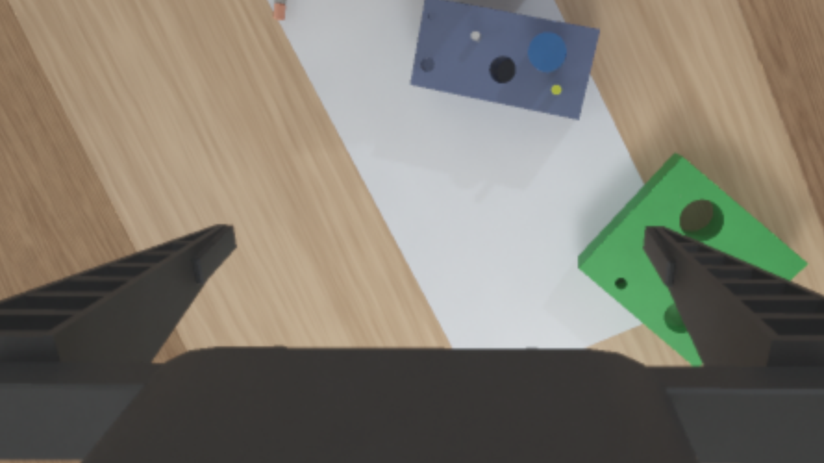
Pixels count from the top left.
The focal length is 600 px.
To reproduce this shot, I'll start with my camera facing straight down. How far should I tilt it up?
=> 20 degrees.
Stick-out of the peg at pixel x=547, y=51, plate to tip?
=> 2.9 centimetres.
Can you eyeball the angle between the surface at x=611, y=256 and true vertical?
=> 90 degrees.
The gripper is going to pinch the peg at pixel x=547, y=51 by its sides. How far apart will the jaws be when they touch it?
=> 2.7 centimetres.
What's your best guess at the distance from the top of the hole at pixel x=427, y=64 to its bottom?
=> 0.6 centimetres.
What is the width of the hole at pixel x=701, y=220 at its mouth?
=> 3.4 centimetres.
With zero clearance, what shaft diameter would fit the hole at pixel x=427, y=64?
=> 1.1 centimetres.
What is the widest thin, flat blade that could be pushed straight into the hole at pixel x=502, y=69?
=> 2.1 centimetres.
